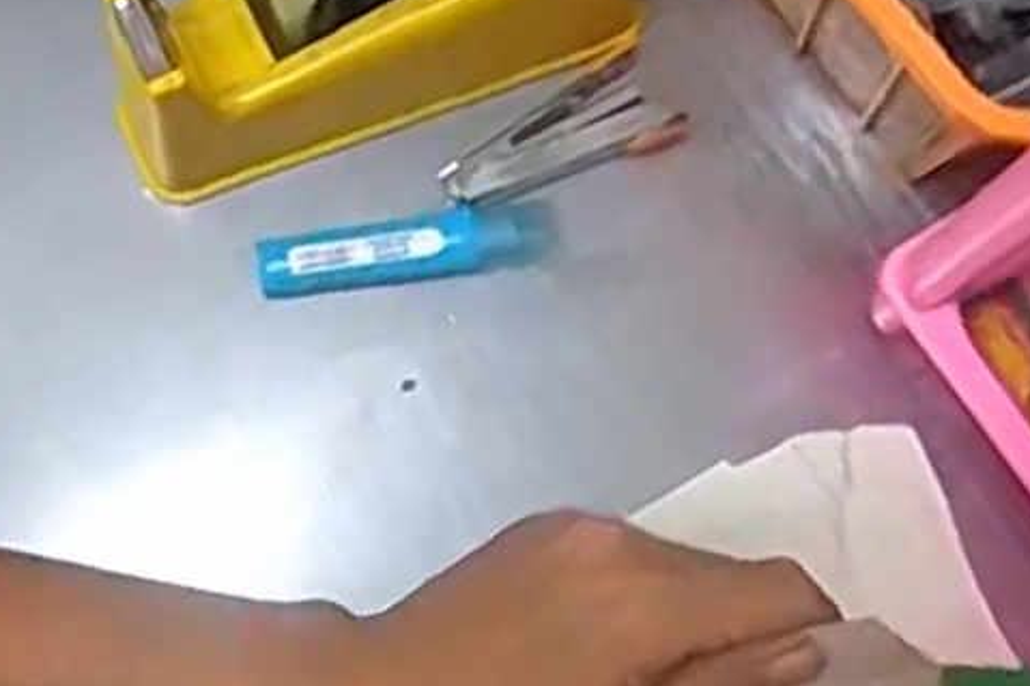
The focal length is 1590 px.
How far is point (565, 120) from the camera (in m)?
0.59
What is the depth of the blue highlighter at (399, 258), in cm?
59.2
